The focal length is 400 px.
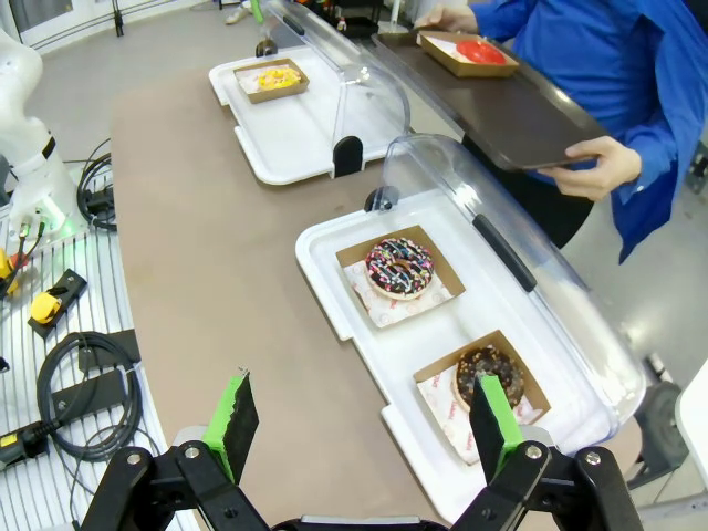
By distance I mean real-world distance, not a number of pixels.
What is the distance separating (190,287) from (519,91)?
60.0cm

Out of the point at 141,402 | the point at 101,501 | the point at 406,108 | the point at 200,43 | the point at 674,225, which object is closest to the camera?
the point at 101,501

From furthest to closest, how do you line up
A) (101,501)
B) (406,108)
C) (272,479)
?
(406,108)
(272,479)
(101,501)

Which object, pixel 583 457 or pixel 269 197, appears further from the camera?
pixel 269 197

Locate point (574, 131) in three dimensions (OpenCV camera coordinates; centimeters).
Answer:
(34.3, -22.3, 53.4)

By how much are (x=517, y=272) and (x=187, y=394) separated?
404 mm

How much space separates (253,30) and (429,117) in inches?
68.02

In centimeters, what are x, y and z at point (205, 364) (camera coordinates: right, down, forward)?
(-19.0, 11.5, 48.0)

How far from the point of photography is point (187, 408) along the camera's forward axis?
44.7 centimetres

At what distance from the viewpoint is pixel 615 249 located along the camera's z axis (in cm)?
193.7

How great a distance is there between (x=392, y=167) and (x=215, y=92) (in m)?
0.534

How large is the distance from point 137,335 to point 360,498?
356 mm

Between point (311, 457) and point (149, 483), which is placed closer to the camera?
point (149, 483)

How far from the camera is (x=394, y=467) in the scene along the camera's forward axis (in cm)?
43.3

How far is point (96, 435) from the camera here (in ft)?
1.721

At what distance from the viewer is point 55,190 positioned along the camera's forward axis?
682 mm

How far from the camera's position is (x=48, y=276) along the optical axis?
2.212 feet

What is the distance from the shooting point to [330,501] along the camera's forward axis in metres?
0.405

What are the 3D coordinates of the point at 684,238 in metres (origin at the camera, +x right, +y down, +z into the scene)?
(2.260, -0.246, 2.087)

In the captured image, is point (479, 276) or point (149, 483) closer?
point (149, 483)

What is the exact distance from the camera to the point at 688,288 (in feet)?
6.087

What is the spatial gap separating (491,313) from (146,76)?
2.844 metres

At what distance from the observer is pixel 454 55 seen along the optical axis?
1.879 ft
